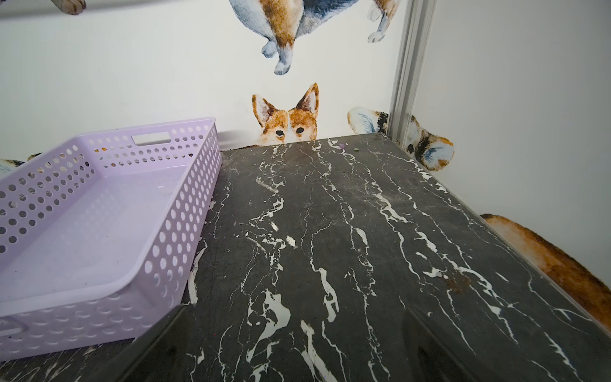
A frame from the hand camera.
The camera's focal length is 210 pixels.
Query: Which way should the end effector shift to line up with the lavender basket seen at (105, 204), left or right?
Result: left
Query: how far ahead along the gripper direction is the lavender basket seen at (105, 204)
Result: 9.5 in
